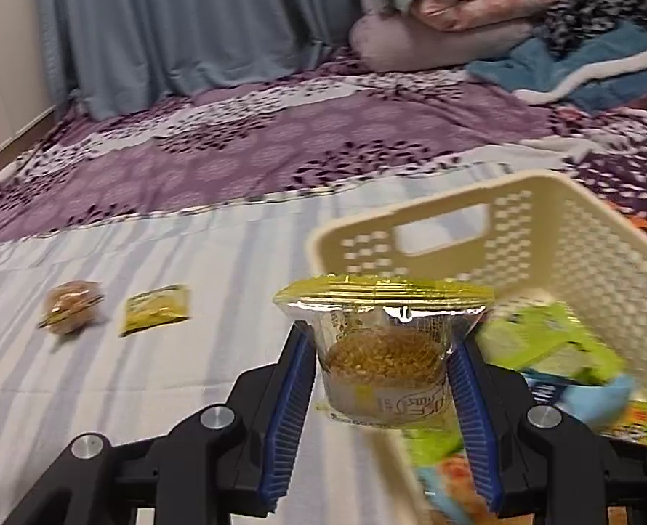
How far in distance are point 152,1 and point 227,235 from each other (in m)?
1.248

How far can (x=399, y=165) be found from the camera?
31.55 inches

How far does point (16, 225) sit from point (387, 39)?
3.797ft

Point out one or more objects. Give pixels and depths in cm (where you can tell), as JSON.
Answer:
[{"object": "clear-wrapped round cake", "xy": [387, 357]}, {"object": "cream perforated basket", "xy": [601, 263], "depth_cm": 26.0}]

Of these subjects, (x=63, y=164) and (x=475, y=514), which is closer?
(x=475, y=514)

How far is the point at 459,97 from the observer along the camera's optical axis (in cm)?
105.1

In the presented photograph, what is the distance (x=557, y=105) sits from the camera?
91.7 centimetres

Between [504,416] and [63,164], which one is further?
[63,164]

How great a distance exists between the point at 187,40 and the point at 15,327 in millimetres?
1283

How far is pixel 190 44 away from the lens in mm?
1416

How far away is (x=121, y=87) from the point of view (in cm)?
142.0

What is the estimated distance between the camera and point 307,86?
130.4cm

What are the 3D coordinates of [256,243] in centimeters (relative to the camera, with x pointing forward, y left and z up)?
(52.9, 7.9, 2.2)

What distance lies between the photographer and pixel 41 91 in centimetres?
131.9

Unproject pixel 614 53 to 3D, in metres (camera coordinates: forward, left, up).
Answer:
(0.861, -0.726, 0.520)

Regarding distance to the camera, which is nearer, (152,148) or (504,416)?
(504,416)

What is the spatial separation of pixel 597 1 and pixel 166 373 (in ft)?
4.137

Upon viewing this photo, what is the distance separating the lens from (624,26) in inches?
33.74
